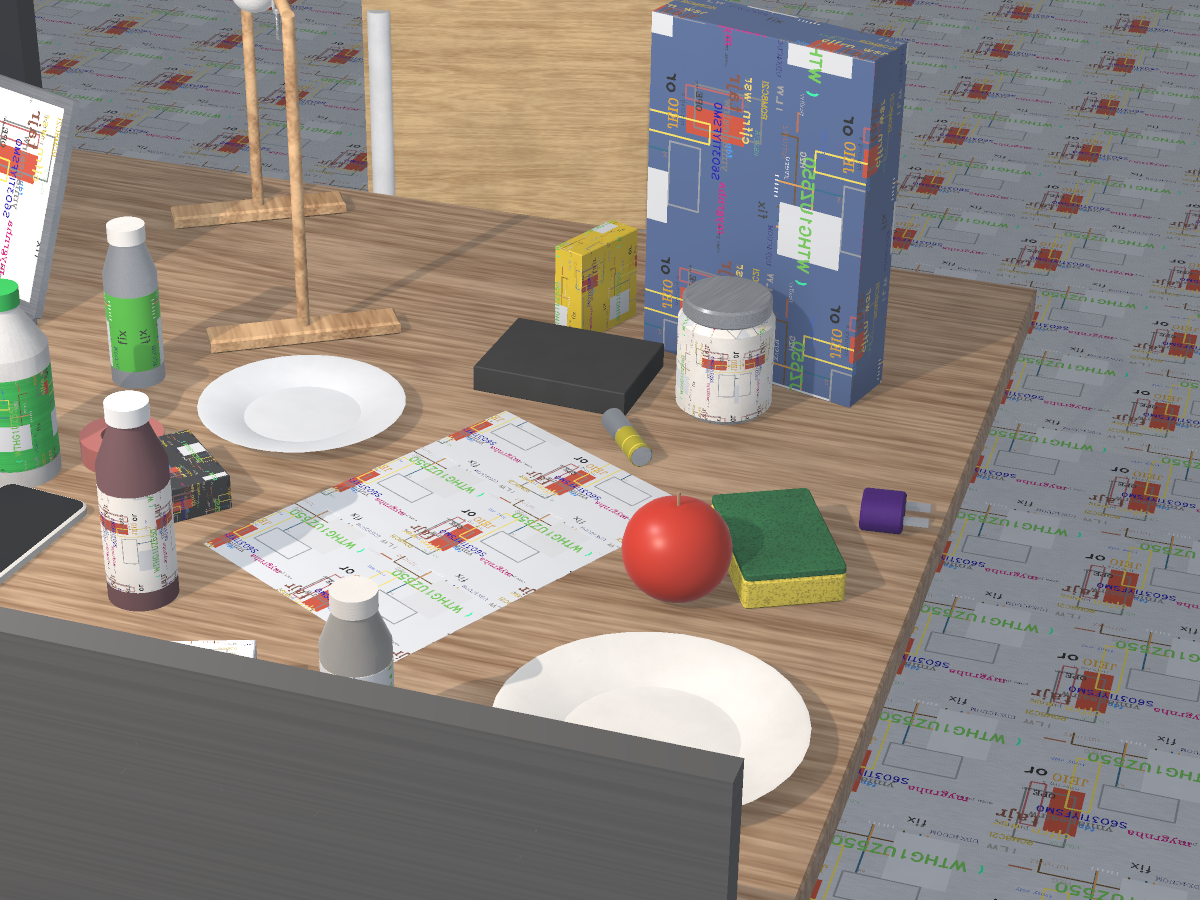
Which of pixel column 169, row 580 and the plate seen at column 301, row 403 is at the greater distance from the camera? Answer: plate seen at column 301, row 403
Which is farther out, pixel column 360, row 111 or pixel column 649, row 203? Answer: pixel column 360, row 111
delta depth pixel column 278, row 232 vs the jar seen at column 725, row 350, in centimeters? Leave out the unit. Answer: 35
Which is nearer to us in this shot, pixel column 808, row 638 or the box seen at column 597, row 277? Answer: pixel column 808, row 638
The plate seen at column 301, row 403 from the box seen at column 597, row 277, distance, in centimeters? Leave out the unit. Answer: 28
